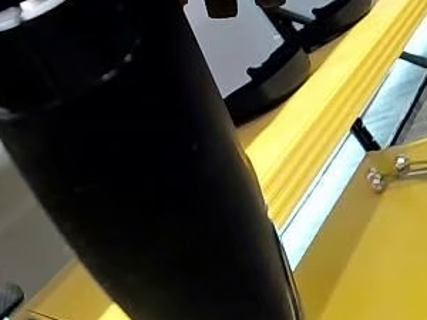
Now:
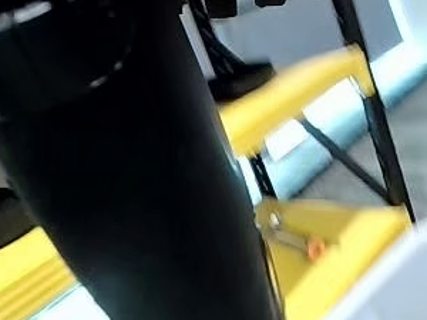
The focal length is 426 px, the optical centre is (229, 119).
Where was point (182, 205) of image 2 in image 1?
on the gripper
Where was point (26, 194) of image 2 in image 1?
on the gripper
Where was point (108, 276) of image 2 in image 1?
on the gripper
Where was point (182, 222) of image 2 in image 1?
on the gripper
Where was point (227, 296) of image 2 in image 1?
on the gripper
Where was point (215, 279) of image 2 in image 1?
on the gripper
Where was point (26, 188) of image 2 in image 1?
on the gripper
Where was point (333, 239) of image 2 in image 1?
out of view
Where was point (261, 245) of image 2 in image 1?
on the gripper
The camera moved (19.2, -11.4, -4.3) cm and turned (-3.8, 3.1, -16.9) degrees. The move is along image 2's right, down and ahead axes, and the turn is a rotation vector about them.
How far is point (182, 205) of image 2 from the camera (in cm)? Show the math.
Same point in image 1: it moves with the camera, so can't triangulate
Estimated depth ≈ 6.8 cm
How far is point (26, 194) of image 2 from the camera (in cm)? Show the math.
Same point in image 1: it moves with the camera, so can't triangulate
Estimated depth ≈ 6.7 cm
